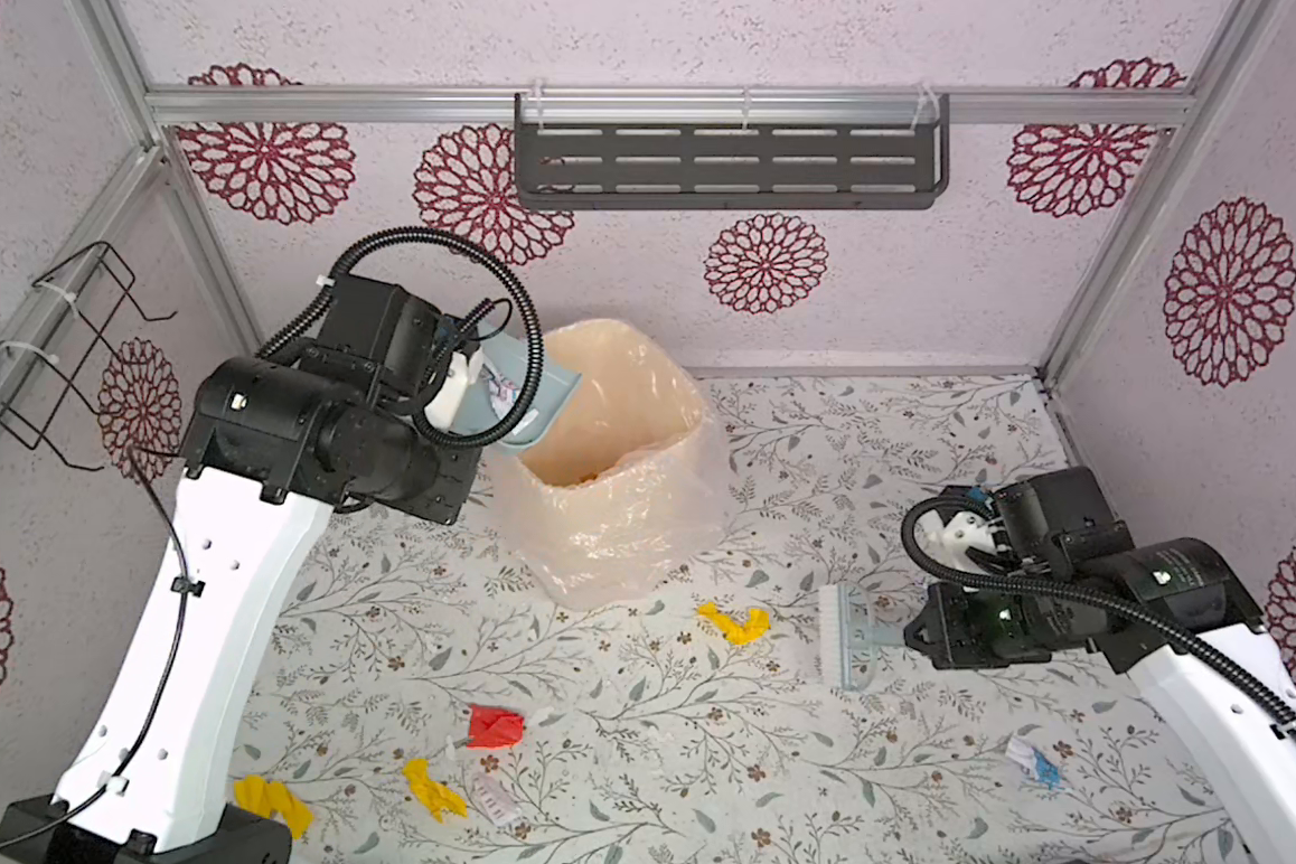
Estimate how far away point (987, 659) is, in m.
0.646
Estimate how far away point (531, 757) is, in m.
0.879
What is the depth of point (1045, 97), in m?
0.950
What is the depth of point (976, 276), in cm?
116.6
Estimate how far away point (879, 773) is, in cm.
87.5
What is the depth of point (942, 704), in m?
0.922
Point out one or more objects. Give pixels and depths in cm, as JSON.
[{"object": "blue white scrap", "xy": [1027, 756], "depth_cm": 87.3}, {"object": "red paper scrap small", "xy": [486, 726], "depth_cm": 89.1}, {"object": "white pink scrap near yellow", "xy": [494, 796], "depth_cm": 85.2}]
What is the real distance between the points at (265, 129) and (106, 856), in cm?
81.3
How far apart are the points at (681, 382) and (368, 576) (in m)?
0.462
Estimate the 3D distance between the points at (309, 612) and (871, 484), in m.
0.728
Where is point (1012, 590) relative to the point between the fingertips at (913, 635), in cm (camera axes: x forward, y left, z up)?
-13.1, -2.8, 6.2
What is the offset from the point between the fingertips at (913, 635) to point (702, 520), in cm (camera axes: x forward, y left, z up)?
9.0, 18.1, 9.5
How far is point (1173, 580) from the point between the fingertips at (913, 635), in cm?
27.9
